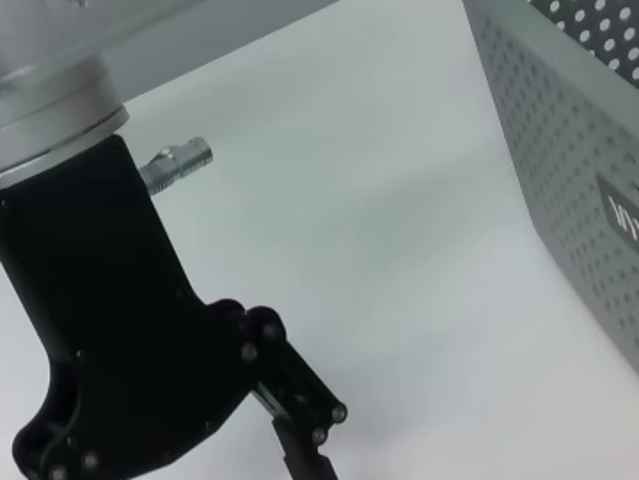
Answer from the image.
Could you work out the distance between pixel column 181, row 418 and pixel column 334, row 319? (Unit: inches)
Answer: 7.2 inches
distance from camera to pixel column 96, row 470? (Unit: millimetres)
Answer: 307 millimetres
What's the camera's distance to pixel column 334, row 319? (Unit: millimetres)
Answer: 495 millimetres
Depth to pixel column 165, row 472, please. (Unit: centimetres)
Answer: 45.8 centimetres
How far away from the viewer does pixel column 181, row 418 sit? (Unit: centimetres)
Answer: 31.9 centimetres
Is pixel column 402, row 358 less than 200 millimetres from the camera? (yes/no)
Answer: No
